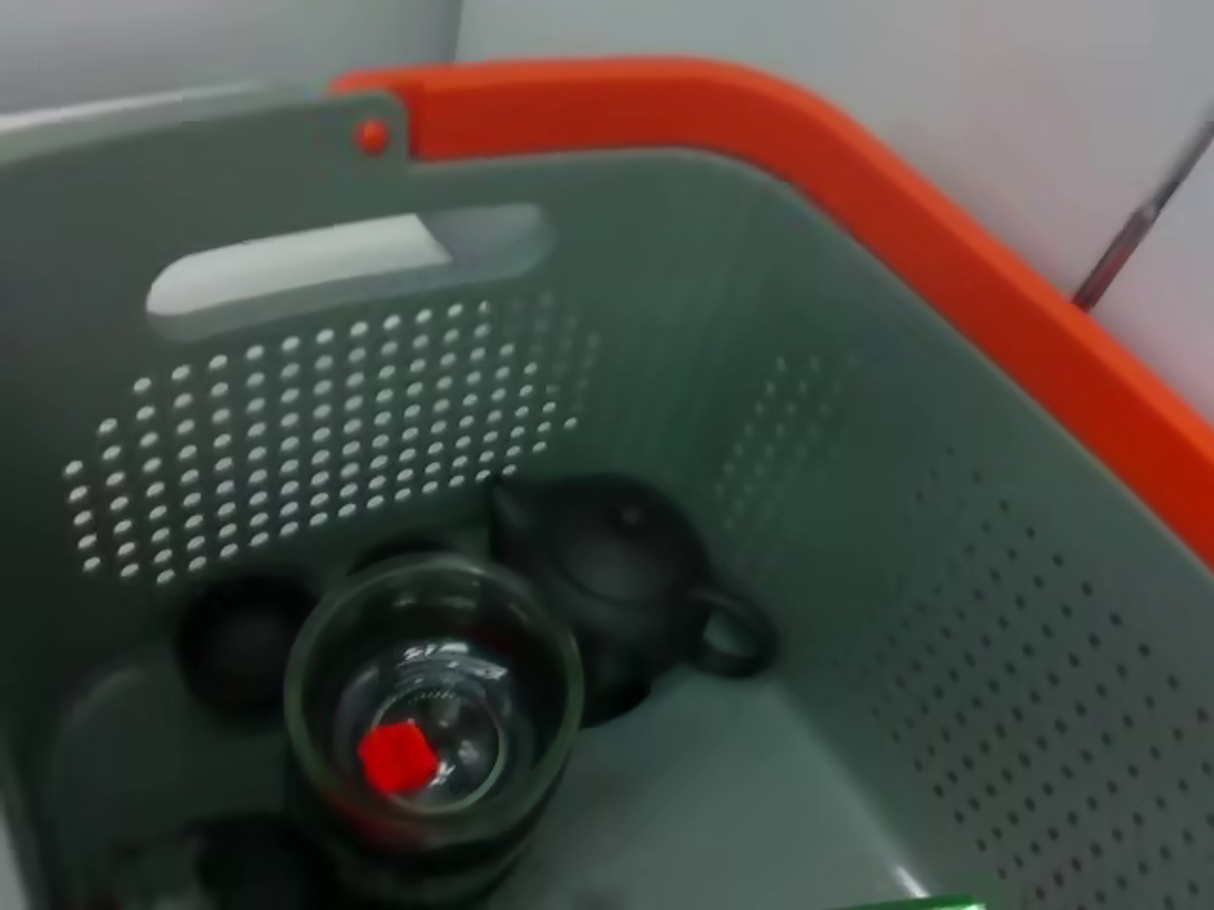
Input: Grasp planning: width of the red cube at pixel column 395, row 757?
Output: The estimated width of the red cube at pixel column 395, row 757 is 0.020 metres.
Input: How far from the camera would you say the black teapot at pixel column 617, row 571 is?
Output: In this image, the depth of the black teapot at pixel column 617, row 571 is roughly 0.379 metres.
